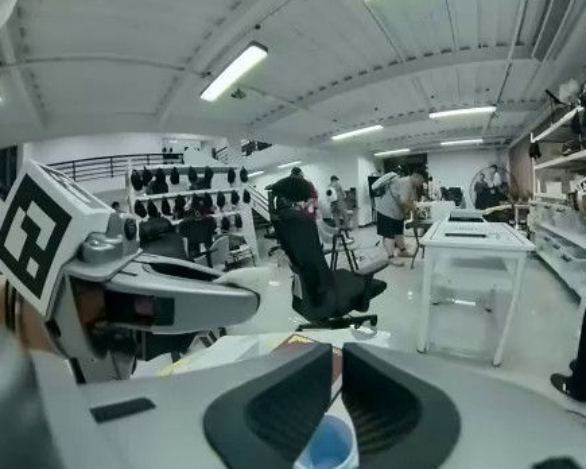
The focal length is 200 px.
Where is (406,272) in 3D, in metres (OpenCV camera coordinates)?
(1.455, 0.499, 2.333)

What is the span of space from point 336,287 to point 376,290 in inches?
13.21

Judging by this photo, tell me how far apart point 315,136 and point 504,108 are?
14.091 ft

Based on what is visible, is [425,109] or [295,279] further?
[425,109]

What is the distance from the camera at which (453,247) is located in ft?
2.716

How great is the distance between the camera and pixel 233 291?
148mm

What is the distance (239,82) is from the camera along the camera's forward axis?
2630 mm

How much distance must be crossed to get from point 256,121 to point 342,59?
2435mm

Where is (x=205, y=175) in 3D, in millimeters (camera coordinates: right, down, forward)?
(-1456, -957, 3303)

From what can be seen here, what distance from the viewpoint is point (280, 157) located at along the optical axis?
530.8 cm

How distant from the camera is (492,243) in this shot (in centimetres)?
69.7

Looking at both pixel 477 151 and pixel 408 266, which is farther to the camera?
pixel 477 151

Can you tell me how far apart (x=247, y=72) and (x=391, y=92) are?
235.8 cm

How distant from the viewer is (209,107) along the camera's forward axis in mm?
3245

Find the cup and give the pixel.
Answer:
(328, 452)

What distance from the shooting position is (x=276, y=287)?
8.616ft

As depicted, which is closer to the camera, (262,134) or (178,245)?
(178,245)

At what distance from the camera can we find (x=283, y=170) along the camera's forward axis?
5424 millimetres
